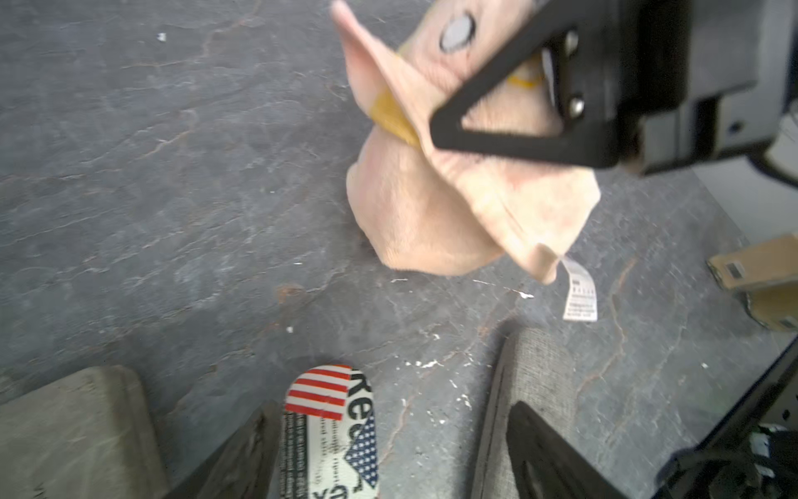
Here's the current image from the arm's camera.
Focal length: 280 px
**Tell me how far the end effector's fingertips are from the smaller grey block at 79,449. Round it.**
Around 18cm.

